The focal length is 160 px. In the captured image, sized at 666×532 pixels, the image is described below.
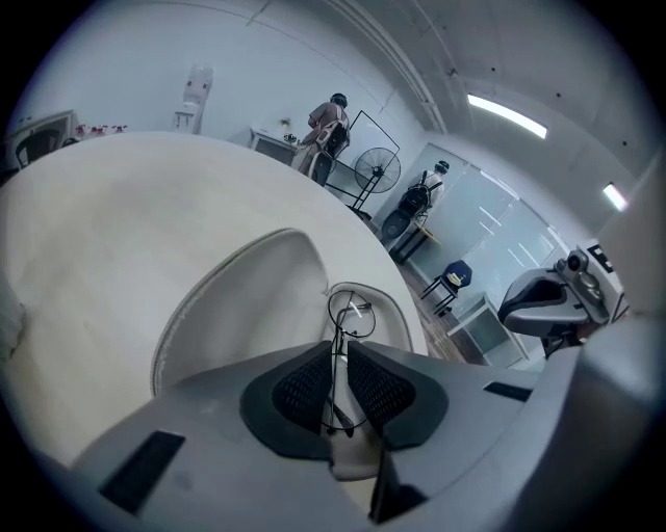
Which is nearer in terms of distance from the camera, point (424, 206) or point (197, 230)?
point (197, 230)

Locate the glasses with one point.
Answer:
(351, 309)

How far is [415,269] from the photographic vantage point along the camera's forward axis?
3041 millimetres

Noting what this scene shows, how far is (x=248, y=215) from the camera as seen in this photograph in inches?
8.49

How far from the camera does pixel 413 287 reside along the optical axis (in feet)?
7.53

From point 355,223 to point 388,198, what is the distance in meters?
3.68

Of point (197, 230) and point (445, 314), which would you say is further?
point (445, 314)

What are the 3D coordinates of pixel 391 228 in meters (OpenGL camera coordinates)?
(0.780, 0.521, -2.088)

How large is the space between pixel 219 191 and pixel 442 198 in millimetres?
3607

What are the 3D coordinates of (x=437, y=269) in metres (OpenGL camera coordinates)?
(2.001, -0.085, -2.778)

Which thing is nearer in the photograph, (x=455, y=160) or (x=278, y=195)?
(x=278, y=195)

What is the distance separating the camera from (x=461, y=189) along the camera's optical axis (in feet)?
7.84

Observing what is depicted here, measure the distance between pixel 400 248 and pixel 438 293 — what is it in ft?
3.82

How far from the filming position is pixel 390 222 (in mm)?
2080

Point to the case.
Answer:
(235,311)

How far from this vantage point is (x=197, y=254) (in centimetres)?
12.9

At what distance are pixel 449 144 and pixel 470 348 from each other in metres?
3.99

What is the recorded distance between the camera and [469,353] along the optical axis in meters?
1.80

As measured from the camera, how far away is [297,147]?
5.524ft
